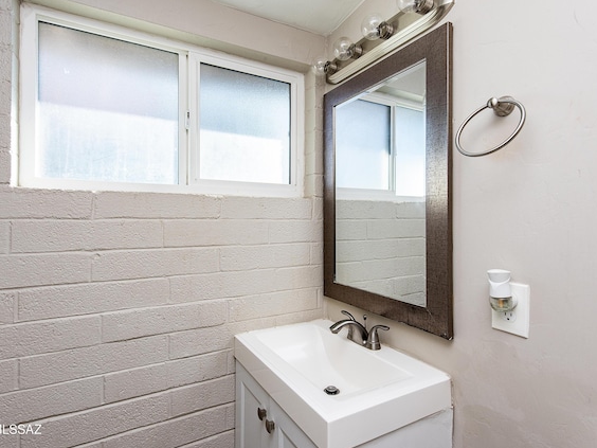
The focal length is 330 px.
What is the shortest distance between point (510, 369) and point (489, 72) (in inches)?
32.8

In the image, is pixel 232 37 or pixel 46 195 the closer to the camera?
pixel 46 195

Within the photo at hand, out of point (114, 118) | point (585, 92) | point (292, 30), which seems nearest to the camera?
point (585, 92)

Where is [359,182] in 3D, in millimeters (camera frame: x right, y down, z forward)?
(273, -186, 1488)

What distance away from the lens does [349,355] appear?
1.33m

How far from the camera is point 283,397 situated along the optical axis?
1029 millimetres

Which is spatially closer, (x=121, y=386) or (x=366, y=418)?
(x=366, y=418)

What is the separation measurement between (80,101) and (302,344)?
4.46 ft

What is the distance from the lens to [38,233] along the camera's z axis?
1.10m

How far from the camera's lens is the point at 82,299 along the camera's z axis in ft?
3.81

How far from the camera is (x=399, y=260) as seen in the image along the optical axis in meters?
1.26

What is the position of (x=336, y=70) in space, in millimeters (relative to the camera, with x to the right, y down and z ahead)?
(177, -732, 1567)

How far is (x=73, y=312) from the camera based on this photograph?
1149 millimetres

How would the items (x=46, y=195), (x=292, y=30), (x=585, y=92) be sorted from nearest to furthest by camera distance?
(x=585, y=92) < (x=46, y=195) < (x=292, y=30)

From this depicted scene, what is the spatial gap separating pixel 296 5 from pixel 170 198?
996mm

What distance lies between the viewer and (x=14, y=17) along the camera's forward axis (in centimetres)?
109

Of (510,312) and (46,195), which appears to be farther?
(46,195)

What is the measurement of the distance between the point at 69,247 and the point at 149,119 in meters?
0.61

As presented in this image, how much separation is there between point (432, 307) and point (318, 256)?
68cm

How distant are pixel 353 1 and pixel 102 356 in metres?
1.75

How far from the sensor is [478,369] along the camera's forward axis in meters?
0.99

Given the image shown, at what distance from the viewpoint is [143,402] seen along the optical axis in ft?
4.16

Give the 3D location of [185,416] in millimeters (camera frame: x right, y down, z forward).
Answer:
(-471, 802, 1348)
